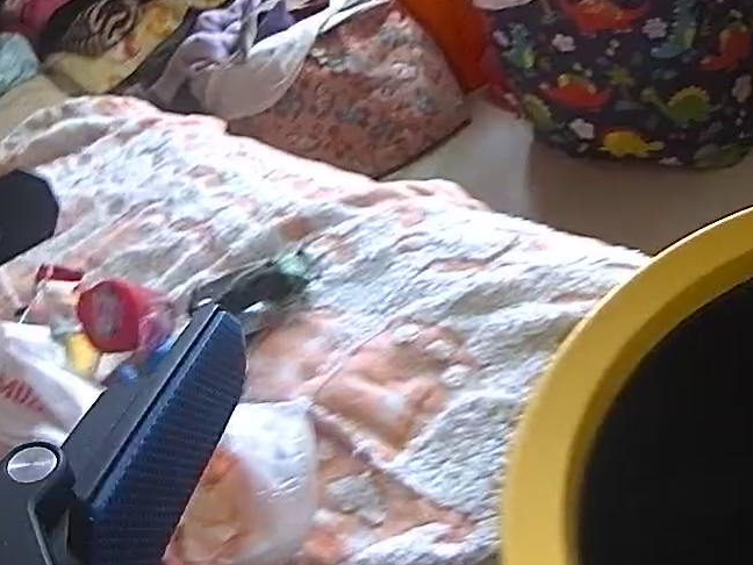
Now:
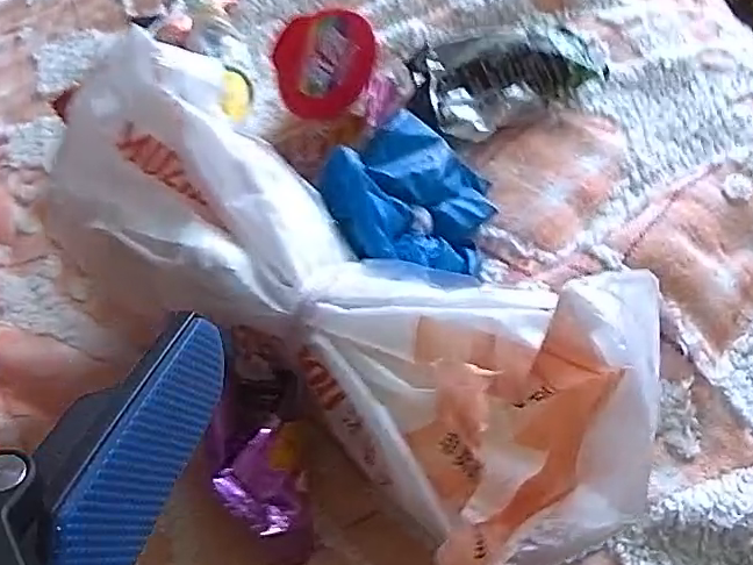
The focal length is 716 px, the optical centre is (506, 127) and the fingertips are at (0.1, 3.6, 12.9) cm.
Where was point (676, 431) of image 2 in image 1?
[365, 508]
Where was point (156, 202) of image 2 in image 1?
[23, 417]
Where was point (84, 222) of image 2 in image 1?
out of view
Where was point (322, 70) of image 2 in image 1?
[107, 321]
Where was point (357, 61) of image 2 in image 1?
[126, 311]
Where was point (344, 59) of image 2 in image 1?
[118, 311]
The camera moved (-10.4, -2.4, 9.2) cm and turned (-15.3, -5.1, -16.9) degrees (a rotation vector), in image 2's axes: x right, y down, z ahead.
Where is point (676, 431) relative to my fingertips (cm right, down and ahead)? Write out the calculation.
Same point in image 1: (365, 508)
Lens distortion: too large to triangulate
Depth ≈ 17.3 cm
Right of the camera ≈ 4.5 cm
Down from the camera ≈ 8.0 cm
From the fingertips = (right, down, depth) − fingertips = (4.5, 8.0, 17.3) − (0.1, 3.6, 12.9) = (4.4, 4.4, 4.4) cm
Between the fingers? no
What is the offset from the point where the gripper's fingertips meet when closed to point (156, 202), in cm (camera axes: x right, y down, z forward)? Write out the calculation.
Same point in image 1: (23, 417)
Lens distortion: too large to triangulate
Depth ≈ 15.8 cm
Right of the camera ≈ -8.5 cm
Down from the camera ≈ 1.8 cm
From the fingertips = (right, down, depth) − fingertips = (-8.5, 1.8, 15.8) − (0.1, 3.6, 12.9) = (-8.6, -1.8, 2.9) cm
Between the fingers? no
